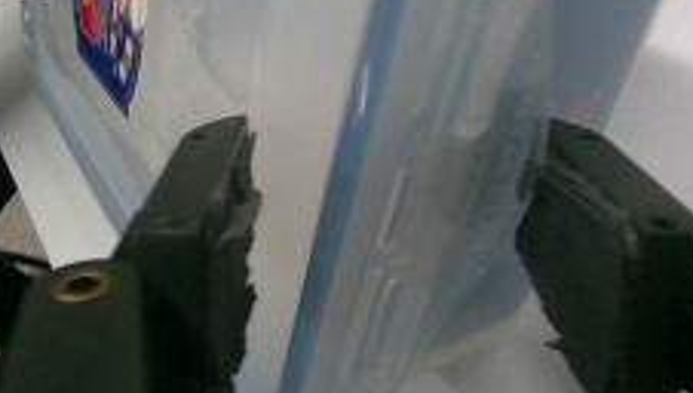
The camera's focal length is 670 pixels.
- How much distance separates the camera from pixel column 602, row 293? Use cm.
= 7.7
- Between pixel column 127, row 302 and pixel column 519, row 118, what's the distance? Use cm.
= 5.6
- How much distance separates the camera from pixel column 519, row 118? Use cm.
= 9.2
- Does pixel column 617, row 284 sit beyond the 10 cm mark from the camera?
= No
